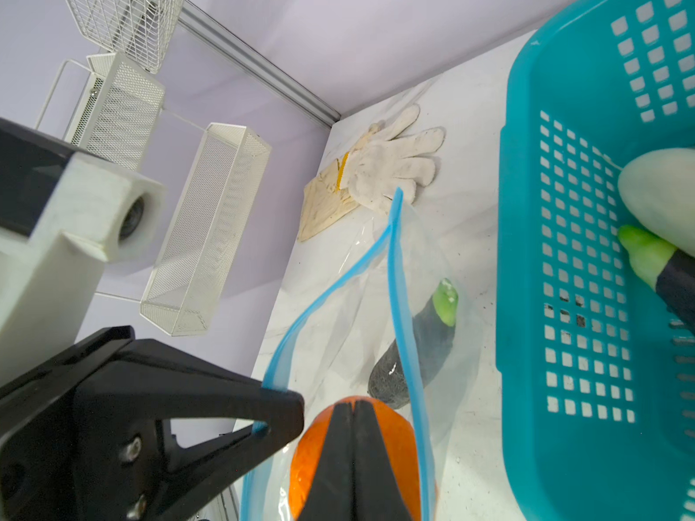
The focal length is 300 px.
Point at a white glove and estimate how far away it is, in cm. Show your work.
Position in the image: (383, 166)
Endpoints: (357, 201), (427, 129)
Apparent span = sqrt((427 - 357)^2 + (201 - 129)^2) = 100 px
Real span: about 13.9 cm
Depth = focal length * real span / apparent span = 300 * 13.9 / 100 = 41.7 cm
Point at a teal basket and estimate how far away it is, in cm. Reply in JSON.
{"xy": [640, 433], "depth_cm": 16.6}
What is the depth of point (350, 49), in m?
0.50
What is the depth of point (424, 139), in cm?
40.0
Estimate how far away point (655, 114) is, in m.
0.20
